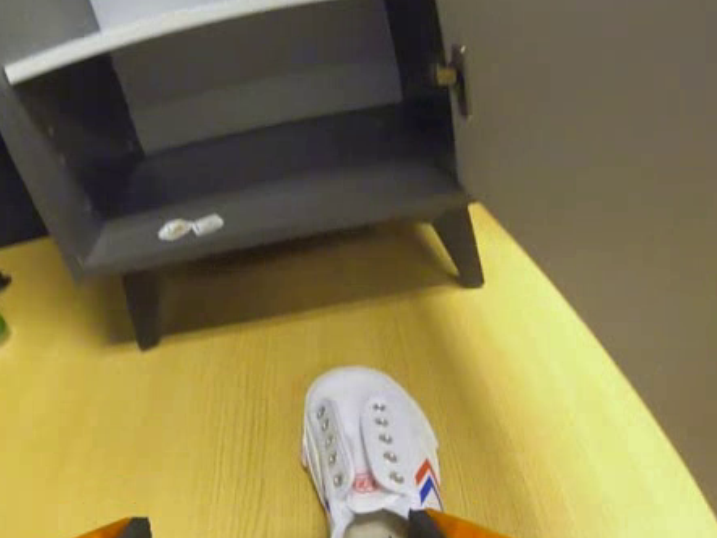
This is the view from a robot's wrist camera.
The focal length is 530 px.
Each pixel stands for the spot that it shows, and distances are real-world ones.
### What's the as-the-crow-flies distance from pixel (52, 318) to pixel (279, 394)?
32.4 centimeters.

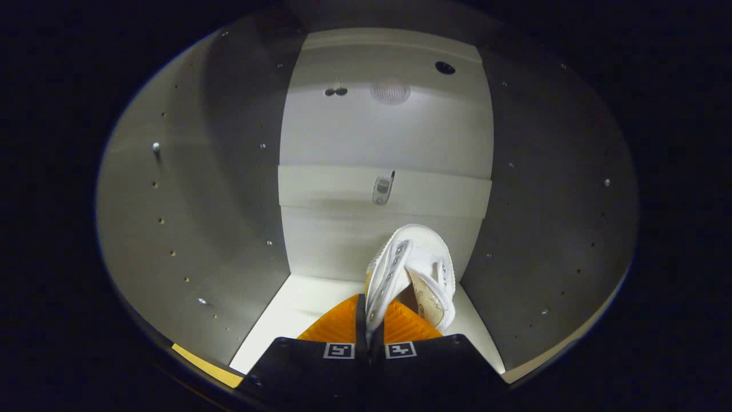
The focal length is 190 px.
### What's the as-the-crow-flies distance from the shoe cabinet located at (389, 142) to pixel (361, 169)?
5.8 centimeters.

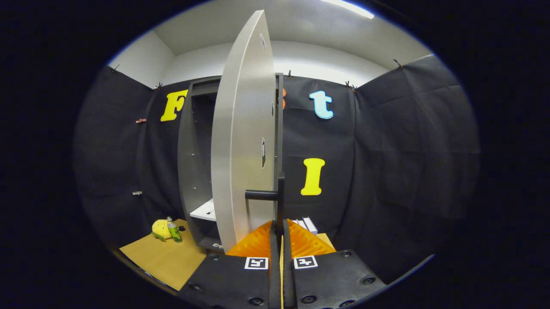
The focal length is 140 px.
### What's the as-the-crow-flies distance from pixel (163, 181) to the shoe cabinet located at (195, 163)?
56.9 centimeters.

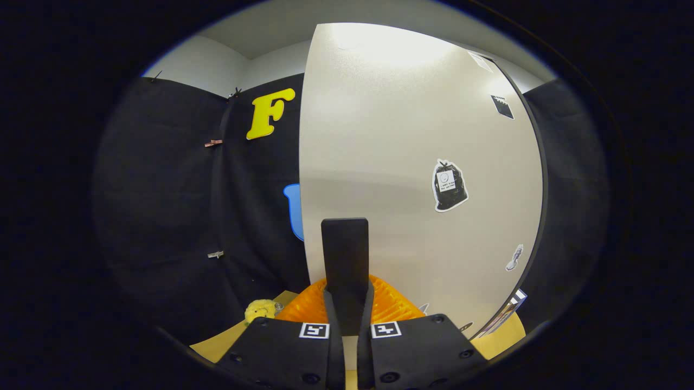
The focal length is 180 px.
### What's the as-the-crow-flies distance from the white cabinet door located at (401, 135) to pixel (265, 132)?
80.3 centimeters.

